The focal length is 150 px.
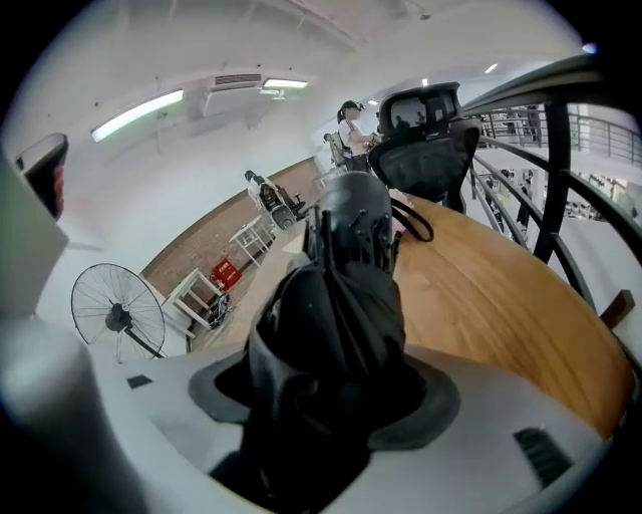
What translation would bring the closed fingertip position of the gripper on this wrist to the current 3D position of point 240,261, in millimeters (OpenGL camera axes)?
(-1694, 23, -2846)

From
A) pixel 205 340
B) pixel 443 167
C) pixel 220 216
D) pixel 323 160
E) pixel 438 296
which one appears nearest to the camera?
pixel 438 296

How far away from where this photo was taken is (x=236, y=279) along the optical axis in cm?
267.8

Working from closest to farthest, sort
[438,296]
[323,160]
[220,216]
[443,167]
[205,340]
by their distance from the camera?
1. [438,296]
2. [443,167]
3. [205,340]
4. [220,216]
5. [323,160]

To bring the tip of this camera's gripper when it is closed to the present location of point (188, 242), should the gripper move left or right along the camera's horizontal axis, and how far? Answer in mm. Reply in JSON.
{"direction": "left", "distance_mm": 2390}

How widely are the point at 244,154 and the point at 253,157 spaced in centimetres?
22.2

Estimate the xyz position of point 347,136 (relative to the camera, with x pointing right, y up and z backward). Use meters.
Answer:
(0.298, 1.424, -1.445)

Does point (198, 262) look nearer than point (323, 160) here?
Yes

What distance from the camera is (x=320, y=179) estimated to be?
4.13m

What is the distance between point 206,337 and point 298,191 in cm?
394.7

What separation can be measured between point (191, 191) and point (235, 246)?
4.486ft

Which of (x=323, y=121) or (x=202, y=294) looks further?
(x=323, y=121)

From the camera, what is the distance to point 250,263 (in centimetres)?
312.5

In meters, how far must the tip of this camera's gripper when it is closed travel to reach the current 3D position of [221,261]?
3.05

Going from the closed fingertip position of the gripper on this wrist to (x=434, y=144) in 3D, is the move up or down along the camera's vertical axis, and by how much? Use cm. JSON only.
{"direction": "up", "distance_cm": 47.4}

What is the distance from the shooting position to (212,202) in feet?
7.99

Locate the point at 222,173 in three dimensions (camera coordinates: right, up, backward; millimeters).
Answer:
(-2002, 1752, -2492)

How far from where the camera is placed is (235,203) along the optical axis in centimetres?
279.2

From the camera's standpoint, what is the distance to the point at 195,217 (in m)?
2.23

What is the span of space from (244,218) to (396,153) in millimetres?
3198

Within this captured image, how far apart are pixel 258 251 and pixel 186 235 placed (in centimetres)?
150.2

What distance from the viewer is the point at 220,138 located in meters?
2.30

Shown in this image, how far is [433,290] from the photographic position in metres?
0.18

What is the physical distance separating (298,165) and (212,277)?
3.69 meters

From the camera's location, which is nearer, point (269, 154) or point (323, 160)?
point (269, 154)

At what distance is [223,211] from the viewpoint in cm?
263.0

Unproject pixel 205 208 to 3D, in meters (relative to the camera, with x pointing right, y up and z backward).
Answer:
(-2.181, 0.971, -2.355)
